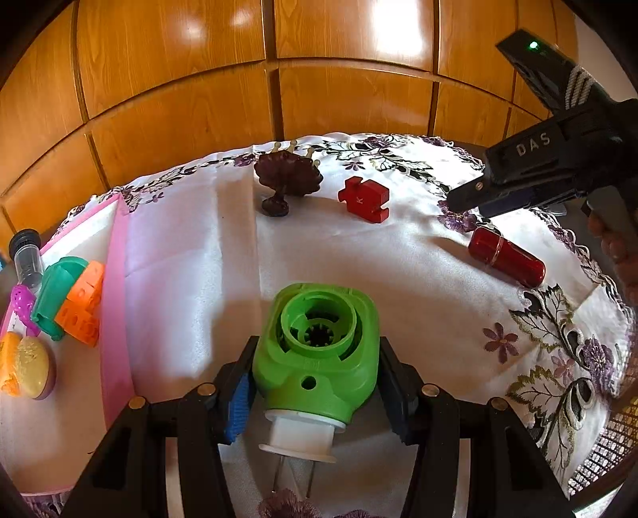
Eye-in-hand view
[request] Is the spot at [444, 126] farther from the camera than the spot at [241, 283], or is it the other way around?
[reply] The spot at [444, 126].
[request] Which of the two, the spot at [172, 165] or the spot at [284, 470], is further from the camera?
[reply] The spot at [172, 165] is the more distant one.
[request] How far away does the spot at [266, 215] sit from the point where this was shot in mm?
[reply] Estimated at 210 mm.
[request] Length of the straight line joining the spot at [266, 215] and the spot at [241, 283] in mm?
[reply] Looks like 82 mm.
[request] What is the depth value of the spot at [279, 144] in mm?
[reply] Roughly 370 mm.
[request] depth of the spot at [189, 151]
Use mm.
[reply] It's 383 mm away.
